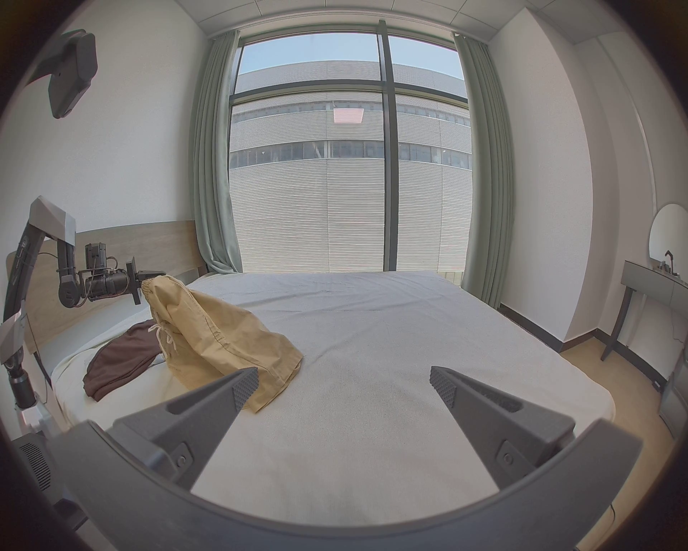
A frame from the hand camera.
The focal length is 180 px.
How far from the camera would you say the surface at (368,186) is? Roughly is fine.

58 in.

The surface at (403,432) and the surface at (501,164): how much farther off is the second one? Roughly is fine.

35 in.

So is the surface at (406,416) further from the camera than 20 in, would you say? Reply YES or NO.

NO.

Which one is closer up, the surface at (213,207) or the surface at (385,369)?

The surface at (385,369).

